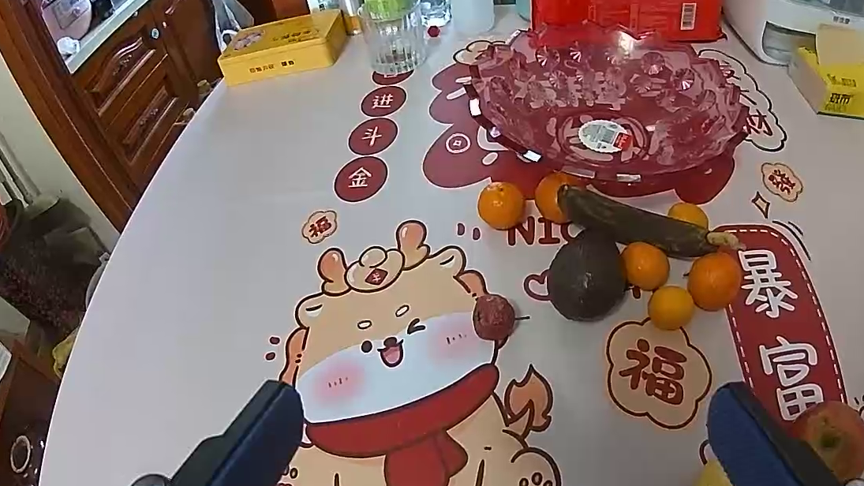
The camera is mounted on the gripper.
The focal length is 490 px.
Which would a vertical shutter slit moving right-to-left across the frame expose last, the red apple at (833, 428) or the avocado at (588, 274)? the avocado
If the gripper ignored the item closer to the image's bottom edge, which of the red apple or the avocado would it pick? the avocado
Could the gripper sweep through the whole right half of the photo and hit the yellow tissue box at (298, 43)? no
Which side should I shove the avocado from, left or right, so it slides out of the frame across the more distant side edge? right
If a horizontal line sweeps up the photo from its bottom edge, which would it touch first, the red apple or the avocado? the red apple
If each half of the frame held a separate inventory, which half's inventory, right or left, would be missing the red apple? left
